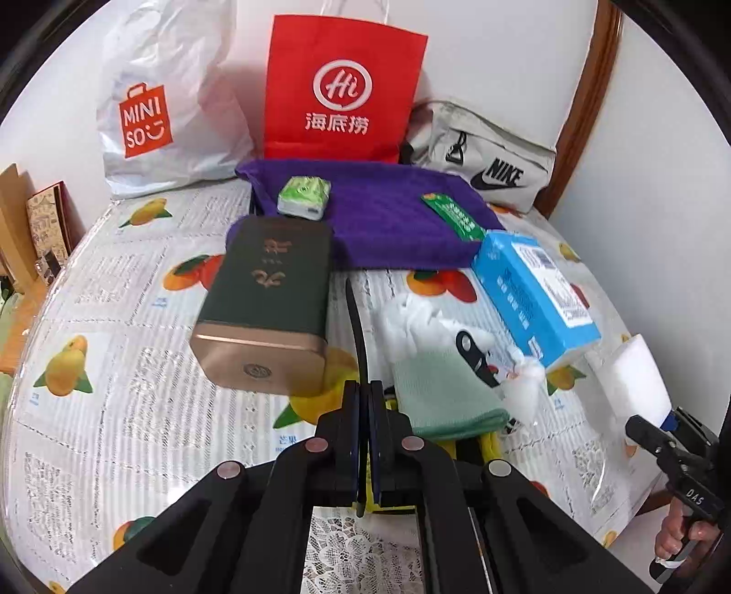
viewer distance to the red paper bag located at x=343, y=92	313 mm
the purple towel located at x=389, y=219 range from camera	347 mm
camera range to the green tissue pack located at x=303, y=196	294 mm
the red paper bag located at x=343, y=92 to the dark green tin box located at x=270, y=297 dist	356 mm
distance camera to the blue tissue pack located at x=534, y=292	228 mm
